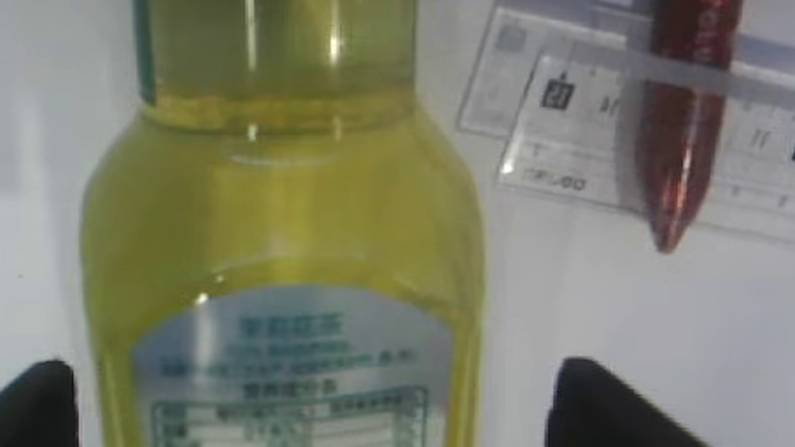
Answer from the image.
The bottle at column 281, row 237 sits 2.8 cm from the gripper's fingertips.
